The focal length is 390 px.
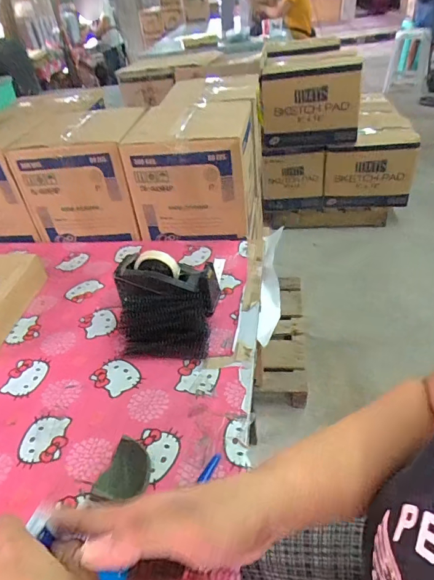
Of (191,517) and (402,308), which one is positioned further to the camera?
(402,308)

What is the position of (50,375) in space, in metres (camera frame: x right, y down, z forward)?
(-0.300, 0.155, 0.706)

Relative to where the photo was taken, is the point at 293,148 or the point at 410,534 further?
the point at 293,148

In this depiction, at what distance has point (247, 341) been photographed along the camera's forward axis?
0.72 meters

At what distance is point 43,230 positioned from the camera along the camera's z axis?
1.05m

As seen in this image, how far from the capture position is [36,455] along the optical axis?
0.59 metres

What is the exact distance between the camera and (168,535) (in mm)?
225

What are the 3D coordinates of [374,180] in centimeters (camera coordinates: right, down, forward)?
(82.1, -56.8, 203.8)

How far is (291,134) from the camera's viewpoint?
1909mm

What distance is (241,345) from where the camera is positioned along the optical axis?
71.0cm

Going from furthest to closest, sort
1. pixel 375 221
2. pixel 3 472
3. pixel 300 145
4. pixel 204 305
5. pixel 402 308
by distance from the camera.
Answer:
pixel 375 221 → pixel 300 145 → pixel 402 308 → pixel 204 305 → pixel 3 472

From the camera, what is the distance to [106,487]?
0.52 m

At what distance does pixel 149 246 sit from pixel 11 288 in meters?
0.34

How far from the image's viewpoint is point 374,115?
84.88 inches

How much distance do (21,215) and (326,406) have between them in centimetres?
112.9

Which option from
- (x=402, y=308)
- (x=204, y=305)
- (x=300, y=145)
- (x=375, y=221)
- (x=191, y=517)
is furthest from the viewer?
(x=375, y=221)

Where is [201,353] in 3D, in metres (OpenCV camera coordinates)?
(-0.028, 0.114, 0.707)

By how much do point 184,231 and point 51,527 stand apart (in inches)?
31.30

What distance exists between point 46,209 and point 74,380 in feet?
1.69

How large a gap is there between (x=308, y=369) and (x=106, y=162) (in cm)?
98.8

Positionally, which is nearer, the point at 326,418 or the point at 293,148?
the point at 326,418

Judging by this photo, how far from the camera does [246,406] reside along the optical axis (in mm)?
621

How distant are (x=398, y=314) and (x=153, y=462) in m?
1.46
